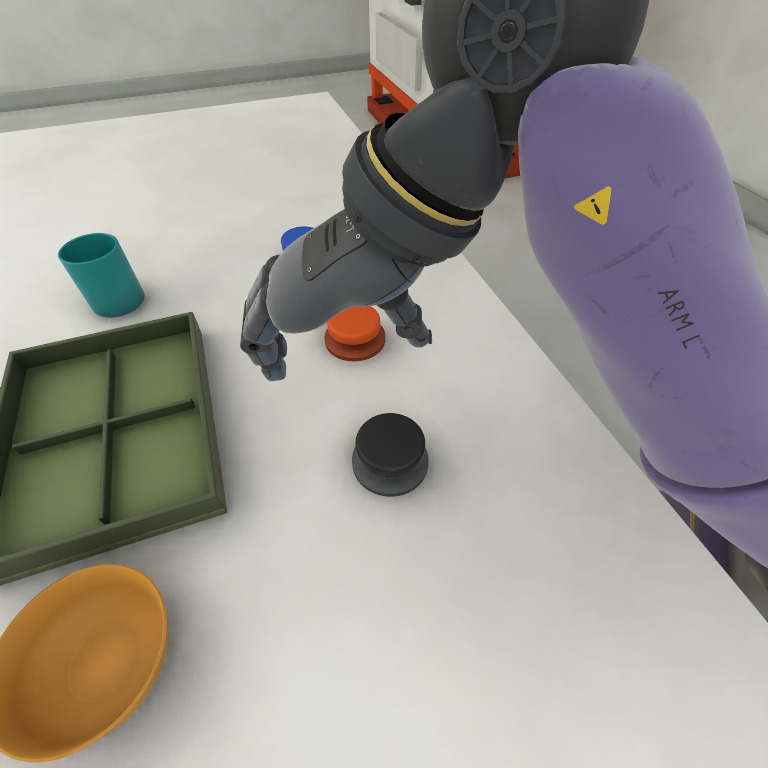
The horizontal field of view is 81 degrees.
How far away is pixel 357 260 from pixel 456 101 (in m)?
0.079

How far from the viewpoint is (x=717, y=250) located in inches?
5.91

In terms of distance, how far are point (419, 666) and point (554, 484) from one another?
204 millimetres

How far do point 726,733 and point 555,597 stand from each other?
0.427 feet

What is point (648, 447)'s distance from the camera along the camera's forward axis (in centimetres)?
21.0

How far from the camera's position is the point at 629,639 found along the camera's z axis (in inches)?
13.72

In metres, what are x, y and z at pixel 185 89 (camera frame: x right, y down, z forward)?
(-1.534, -2.275, 3.485)

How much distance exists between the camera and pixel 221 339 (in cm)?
56.8

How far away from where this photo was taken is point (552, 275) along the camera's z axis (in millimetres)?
178

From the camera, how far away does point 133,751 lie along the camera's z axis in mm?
307

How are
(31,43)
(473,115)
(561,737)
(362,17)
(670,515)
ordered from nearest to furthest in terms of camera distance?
(473,115), (561,737), (670,515), (31,43), (362,17)

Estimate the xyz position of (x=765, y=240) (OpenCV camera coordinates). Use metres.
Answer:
(1.773, -0.667, 2.096)

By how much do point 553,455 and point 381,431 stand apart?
17.8 cm

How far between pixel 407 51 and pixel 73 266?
7.815ft

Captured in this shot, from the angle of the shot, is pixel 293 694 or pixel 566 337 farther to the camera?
pixel 566 337

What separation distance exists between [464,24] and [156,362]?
49.9cm

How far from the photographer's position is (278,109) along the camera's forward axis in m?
1.081

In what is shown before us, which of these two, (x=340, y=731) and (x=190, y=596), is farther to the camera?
(x=190, y=596)

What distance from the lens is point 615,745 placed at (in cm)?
30.7

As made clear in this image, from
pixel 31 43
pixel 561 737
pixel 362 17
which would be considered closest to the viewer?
pixel 561 737

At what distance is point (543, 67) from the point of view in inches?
5.07

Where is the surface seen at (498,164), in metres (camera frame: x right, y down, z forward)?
(0.042, -0.081, 0.166)

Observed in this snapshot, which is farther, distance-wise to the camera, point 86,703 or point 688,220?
point 86,703
